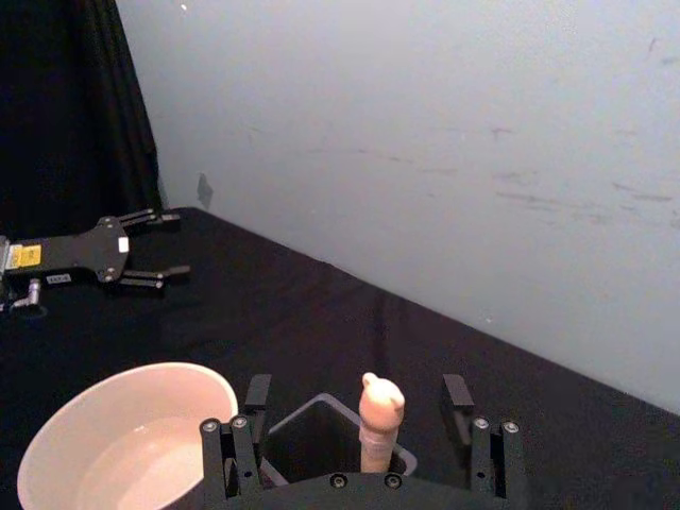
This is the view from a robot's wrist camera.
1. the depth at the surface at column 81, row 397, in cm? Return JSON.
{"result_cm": 30.2}
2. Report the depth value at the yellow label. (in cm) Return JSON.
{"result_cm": 36.2}
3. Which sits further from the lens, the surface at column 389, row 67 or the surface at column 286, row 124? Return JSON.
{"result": "surface at column 286, row 124"}
